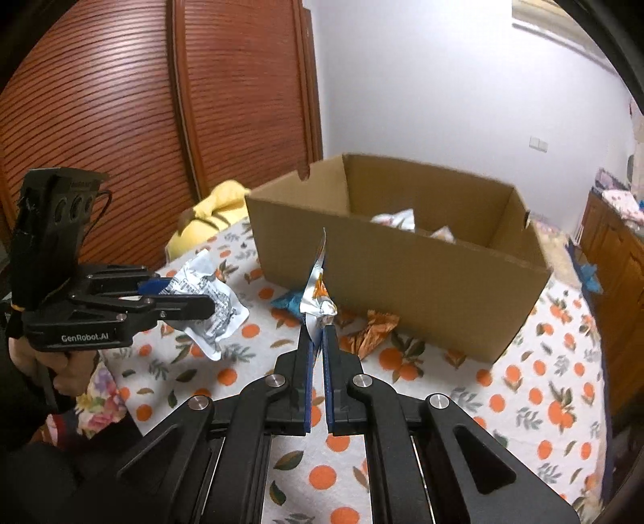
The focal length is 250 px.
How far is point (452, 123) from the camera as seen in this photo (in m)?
1.50

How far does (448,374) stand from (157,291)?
0.27m

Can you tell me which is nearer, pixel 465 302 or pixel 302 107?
pixel 465 302

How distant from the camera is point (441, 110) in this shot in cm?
148.2

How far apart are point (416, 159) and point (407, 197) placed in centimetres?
180.7

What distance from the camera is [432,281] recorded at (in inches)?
7.39

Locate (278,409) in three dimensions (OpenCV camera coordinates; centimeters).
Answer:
(-1.2, 4.6, 7.0)

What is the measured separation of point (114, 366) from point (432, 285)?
1.205 ft

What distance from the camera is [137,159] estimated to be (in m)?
0.61

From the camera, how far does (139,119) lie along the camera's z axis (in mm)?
550

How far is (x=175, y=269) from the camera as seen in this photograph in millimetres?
377

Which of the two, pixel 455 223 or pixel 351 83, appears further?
pixel 351 83

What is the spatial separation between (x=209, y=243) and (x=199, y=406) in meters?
0.42

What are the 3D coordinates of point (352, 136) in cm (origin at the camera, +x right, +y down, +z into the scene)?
(34.2, -120.9, 205.2)

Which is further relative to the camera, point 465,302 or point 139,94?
point 139,94

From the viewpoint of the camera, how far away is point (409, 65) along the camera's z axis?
1.38 m

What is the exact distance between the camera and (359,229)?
200mm

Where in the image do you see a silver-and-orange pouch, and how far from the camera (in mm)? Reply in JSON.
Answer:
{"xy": [318, 290], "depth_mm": 138}
